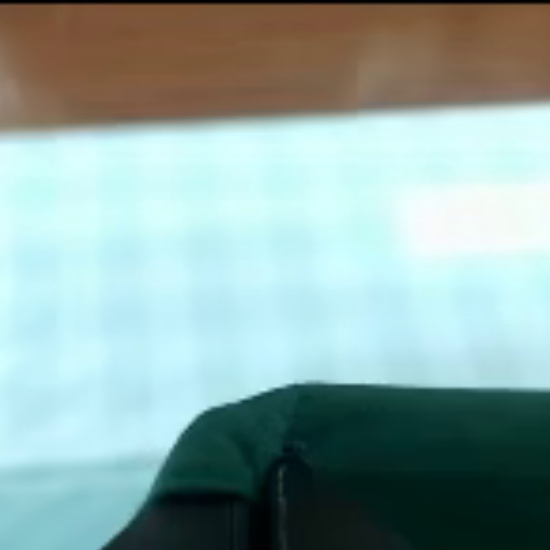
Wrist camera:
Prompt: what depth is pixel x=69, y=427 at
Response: Around 69.7 centimetres.

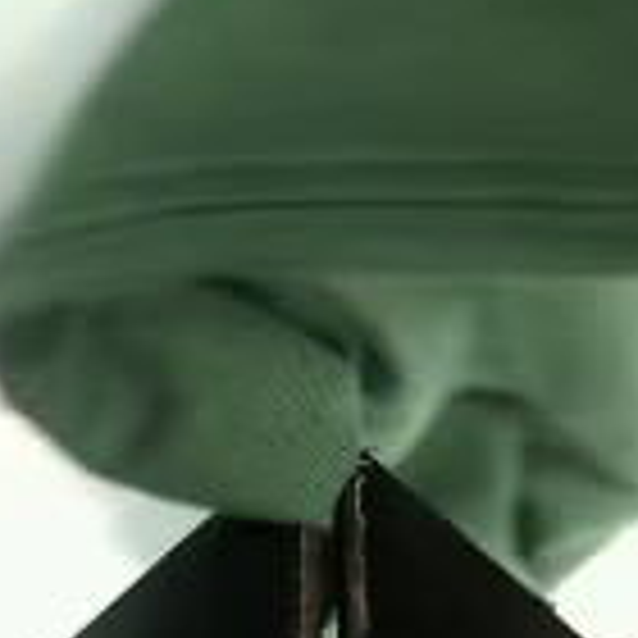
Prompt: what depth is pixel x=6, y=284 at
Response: Around 14.7 centimetres.

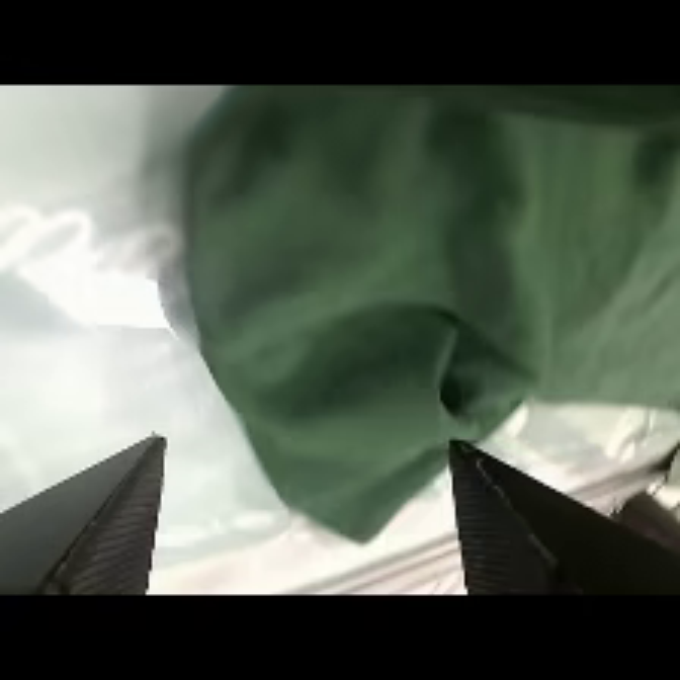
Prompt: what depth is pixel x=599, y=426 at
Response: Around 55.4 centimetres.

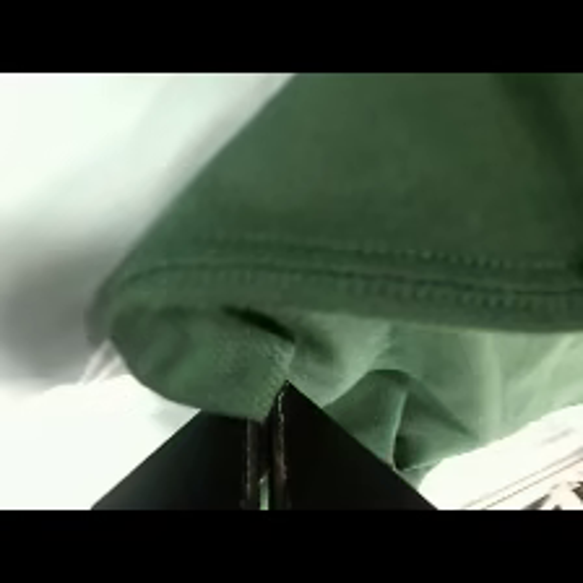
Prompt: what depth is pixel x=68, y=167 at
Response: Around 11.0 centimetres.

